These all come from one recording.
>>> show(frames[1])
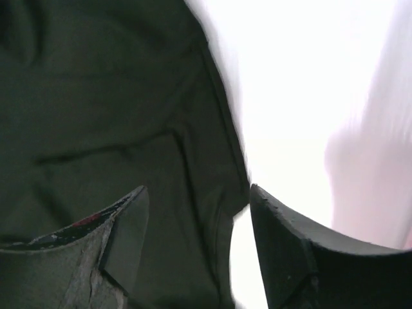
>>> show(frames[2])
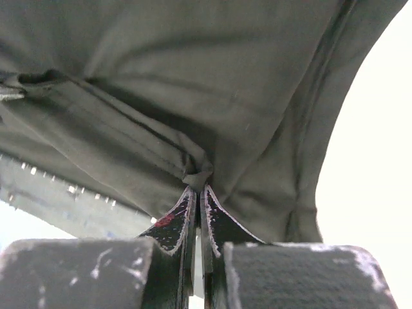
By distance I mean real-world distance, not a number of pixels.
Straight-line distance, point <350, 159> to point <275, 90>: sixty-four millimetres.
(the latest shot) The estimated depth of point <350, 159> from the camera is one hundred fifty-four millimetres.
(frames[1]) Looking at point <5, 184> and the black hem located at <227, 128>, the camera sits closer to the black hem located at <227, 128>.
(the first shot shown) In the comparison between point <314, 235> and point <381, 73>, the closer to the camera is point <314, 235>.
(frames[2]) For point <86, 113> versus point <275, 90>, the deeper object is point <86, 113>.
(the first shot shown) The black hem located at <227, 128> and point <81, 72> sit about one hundred forty-two millimetres from each other.
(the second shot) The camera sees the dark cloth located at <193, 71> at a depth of one hundred fifty-one millimetres.
